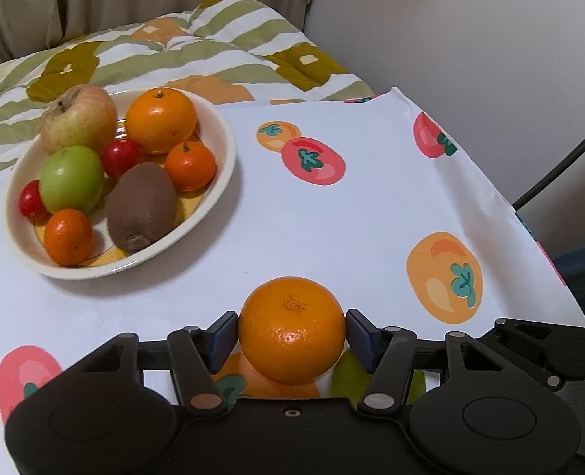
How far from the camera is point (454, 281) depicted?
0.742 feet

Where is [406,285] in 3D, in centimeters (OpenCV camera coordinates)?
(8.9, 3.7, 21.4)

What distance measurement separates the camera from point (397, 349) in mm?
88

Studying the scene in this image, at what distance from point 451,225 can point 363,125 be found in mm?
150

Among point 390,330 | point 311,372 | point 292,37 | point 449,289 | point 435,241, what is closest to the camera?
point 390,330

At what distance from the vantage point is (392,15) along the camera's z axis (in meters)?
0.699

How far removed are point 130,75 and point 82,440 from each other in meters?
0.755

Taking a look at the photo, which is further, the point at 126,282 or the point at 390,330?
the point at 126,282

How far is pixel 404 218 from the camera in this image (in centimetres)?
25.0

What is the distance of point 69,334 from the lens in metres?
0.144

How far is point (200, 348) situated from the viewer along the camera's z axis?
107mm

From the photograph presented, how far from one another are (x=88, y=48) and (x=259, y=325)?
915 millimetres

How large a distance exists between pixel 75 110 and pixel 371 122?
12.00 inches

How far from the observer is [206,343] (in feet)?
0.358

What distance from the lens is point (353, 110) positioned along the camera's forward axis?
0.330 m

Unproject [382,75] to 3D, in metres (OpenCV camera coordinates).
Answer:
(0.304, -0.553, 0.855)

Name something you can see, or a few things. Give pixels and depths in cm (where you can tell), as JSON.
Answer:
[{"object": "white fruit-print tablecloth", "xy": [335, 221], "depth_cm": 23.2}, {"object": "striped floral quilt", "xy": [178, 56], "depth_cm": 59.1}, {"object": "dark cable", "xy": [563, 162]}, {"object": "cream bowl", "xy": [226, 162], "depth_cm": 19.7}]

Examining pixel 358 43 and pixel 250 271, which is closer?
pixel 250 271
